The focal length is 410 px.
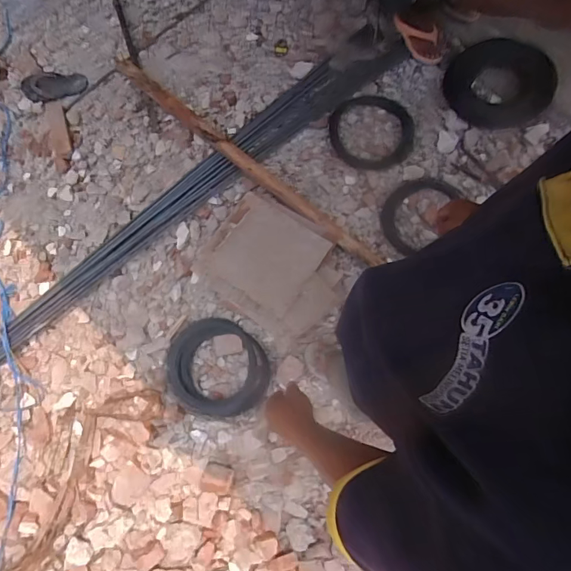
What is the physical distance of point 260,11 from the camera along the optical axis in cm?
153.5

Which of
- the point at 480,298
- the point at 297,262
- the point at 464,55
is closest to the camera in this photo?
the point at 480,298

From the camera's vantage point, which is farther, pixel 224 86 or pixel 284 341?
pixel 224 86

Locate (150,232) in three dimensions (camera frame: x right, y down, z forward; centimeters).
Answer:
(-46.8, -18.5, 140.7)

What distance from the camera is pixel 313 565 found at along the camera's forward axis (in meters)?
1.25

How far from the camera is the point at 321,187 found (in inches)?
56.77

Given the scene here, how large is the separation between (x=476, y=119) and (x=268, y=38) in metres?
0.82

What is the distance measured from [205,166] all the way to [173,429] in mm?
914

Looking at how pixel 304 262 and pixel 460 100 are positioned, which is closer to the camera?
pixel 304 262

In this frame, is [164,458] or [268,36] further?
[268,36]

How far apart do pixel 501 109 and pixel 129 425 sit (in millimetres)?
1707

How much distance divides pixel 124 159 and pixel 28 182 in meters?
0.36

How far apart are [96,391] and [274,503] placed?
708 mm

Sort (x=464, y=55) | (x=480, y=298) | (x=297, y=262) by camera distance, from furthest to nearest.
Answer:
(x=464, y=55)
(x=297, y=262)
(x=480, y=298)

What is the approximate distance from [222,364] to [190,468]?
1.155 feet

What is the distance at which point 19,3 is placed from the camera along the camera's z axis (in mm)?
1548

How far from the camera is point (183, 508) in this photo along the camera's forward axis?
133.1 centimetres

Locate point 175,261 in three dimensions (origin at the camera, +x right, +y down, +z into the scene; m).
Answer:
(-0.393, -0.086, 1.451)

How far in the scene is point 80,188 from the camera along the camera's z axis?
4.951ft

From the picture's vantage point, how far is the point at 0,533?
1366 millimetres

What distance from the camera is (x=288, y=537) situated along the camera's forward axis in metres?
1.26

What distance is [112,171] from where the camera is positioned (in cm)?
152.2

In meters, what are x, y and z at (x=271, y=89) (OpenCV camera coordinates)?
(-0.051, -0.723, 1.488)
